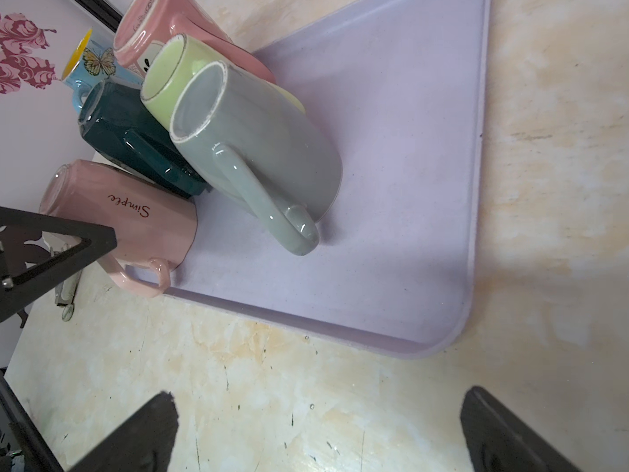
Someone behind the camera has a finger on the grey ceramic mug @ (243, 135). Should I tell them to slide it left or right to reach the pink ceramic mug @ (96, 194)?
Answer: Left
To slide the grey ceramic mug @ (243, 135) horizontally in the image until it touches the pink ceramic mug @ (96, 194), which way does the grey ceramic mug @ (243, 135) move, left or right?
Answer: Left
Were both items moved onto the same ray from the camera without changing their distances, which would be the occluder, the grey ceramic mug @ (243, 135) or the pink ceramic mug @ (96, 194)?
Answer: The grey ceramic mug
